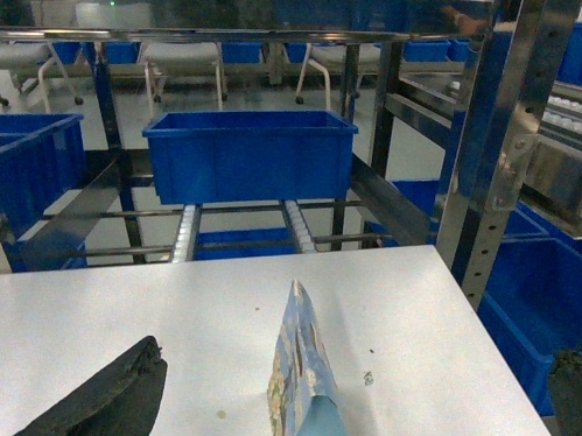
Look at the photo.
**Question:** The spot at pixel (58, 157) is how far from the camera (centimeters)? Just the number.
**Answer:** 110.5

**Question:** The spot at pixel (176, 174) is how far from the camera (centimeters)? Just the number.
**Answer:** 105.1

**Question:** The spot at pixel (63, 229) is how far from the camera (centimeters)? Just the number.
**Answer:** 88.6

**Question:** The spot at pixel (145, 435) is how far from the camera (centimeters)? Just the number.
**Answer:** 9.3

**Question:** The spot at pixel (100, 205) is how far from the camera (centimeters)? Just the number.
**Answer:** 111.9

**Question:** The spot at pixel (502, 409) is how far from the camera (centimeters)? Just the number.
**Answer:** 45.1

